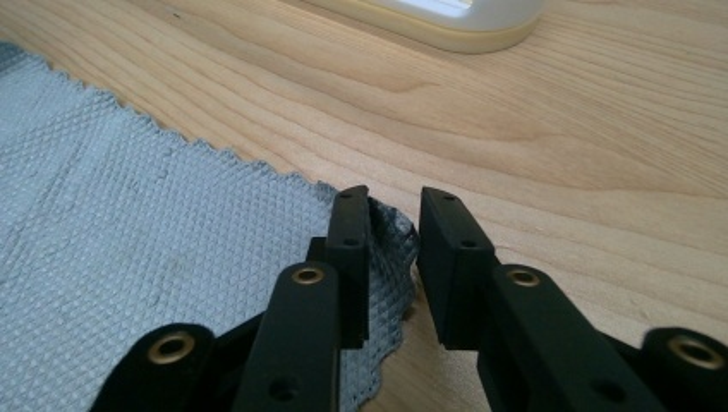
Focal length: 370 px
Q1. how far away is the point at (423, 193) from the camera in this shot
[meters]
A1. 0.101 meters

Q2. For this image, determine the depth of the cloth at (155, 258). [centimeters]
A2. 11.9 centimeters

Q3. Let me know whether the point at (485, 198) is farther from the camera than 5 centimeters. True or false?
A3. True

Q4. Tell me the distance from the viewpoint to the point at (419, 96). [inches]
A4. 6.0 inches

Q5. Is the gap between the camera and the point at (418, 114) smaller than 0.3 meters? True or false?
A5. True

